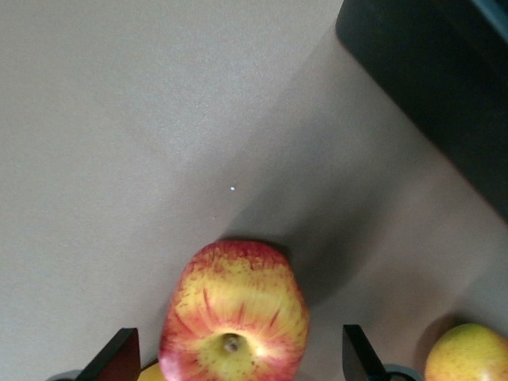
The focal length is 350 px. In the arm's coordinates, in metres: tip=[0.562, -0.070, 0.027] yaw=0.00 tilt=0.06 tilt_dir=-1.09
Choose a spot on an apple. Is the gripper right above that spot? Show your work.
Apple: pixel (234, 307)
Spot straight below the gripper: (243, 333)
Offset right in the picture: about -0.002 m
Offset up in the picture: about 0.024 m
Picture right, in the arm's axes = (cos(yaw), sin(yaw)) = (cos(0.00), sin(0.00)) = (1.000, 0.000)
Picture up, in the arm's axes = (-sin(yaw), cos(yaw)) = (0.000, 1.000)
Move = offset right * picture right + offset up * picture up = -0.002 * (1.000, 0.000) + 0.024 * (0.000, 1.000) = (-0.002, 0.024) m
Goal = tip + move = (0.562, -0.070) + (-0.002, 0.024) = (0.560, -0.046) m
Distance to move = sqrt((-0.002)^2 + 0.024^2) = 0.024 m
Lined up (within 0.02 m)? 0.024 >= 0.02, so no
